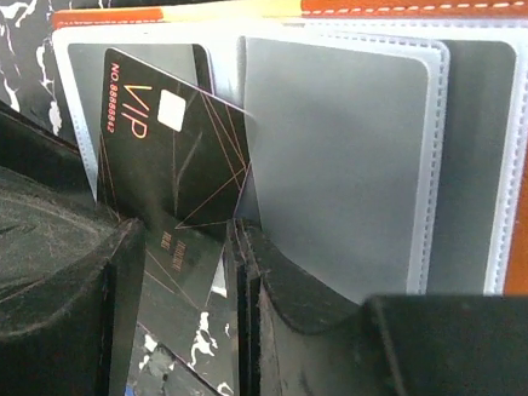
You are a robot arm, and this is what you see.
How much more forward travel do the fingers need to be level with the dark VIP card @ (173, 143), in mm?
16 mm along the approach axis.
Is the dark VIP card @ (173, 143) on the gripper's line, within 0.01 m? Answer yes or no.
No
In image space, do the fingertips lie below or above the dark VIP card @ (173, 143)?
In the picture, the fingertips are below the dark VIP card @ (173, 143).
